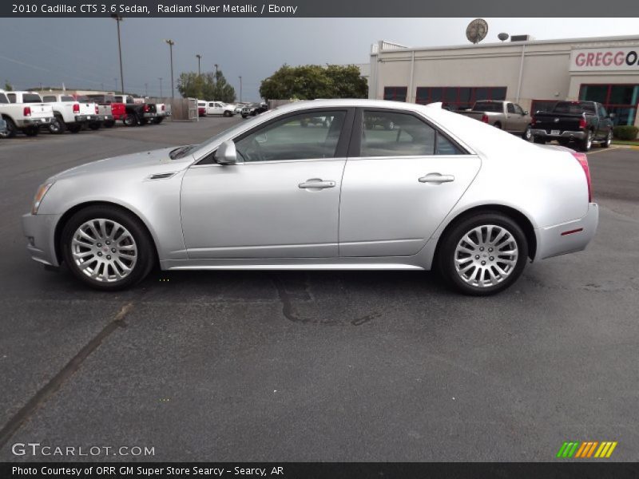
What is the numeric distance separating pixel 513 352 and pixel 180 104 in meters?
42.8

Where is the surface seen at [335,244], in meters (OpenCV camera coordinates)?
(0.13, 0.04, 4.23)

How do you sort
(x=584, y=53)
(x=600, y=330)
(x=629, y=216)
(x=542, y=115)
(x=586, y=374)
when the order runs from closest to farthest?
1. (x=586, y=374)
2. (x=600, y=330)
3. (x=629, y=216)
4. (x=542, y=115)
5. (x=584, y=53)

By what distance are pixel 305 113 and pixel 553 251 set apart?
8.01 feet

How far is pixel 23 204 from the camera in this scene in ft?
25.8

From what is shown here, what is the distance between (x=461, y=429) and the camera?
2.65 meters

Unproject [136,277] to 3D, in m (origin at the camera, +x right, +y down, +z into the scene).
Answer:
(-1.54, 0.32, 4.32)

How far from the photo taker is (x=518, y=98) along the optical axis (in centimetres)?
3145

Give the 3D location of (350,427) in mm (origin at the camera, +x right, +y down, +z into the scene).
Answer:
(159, 970, 2646)

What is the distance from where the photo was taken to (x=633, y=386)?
3053mm

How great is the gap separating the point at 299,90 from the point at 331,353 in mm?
70821

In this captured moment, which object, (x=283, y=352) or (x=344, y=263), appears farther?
(x=344, y=263)

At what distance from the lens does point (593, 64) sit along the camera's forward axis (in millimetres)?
27109

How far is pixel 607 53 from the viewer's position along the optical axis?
2650 cm

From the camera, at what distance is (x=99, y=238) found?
4250 millimetres

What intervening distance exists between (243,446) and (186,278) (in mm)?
2508

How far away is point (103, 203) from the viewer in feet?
13.8

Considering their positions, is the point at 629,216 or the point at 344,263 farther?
the point at 629,216

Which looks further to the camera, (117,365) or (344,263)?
(344,263)

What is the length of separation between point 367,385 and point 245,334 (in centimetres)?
103

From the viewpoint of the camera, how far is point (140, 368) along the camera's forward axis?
126 inches

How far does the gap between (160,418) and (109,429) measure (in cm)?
25

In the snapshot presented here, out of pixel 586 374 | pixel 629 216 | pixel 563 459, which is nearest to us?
pixel 563 459
